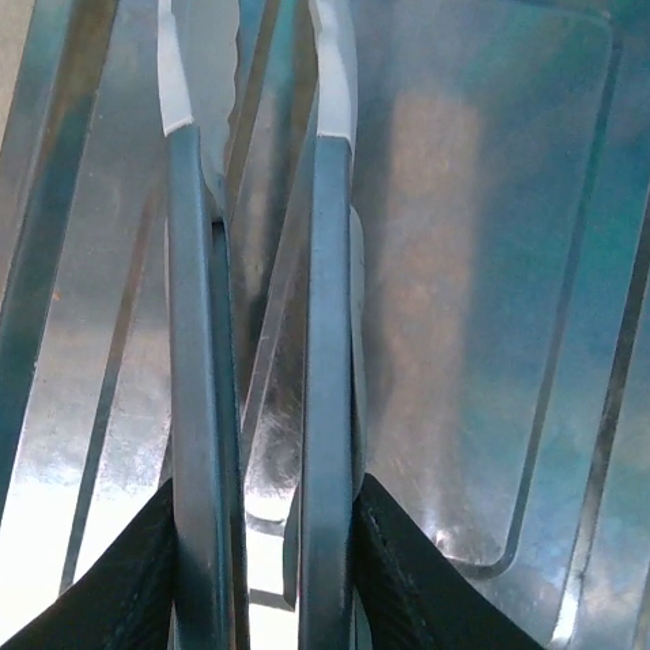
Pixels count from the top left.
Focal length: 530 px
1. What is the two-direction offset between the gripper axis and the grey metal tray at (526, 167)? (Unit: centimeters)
7.8 cm right, then 3.9 cm up.
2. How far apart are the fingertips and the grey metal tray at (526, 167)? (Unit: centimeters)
About 13.1 cm.
